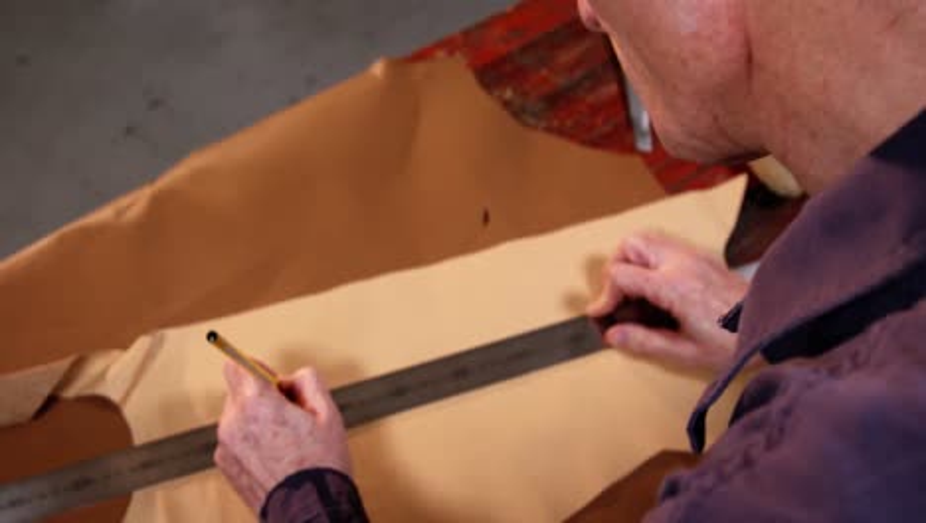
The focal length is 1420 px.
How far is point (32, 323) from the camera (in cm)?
117.9
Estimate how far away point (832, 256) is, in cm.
78.1
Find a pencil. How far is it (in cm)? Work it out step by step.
Pixel: (242, 357)
Endpoints: (208, 333), (277, 385)
Span in pixels = sqrt((277 - 208)^2 + (385 - 333)^2) = 86 px
Real span ≈ 6.5 cm
Depth = focal length * real span / span in pixels = 1420 * 6.5 / 86 = 107.3 cm
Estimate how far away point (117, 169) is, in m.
1.576
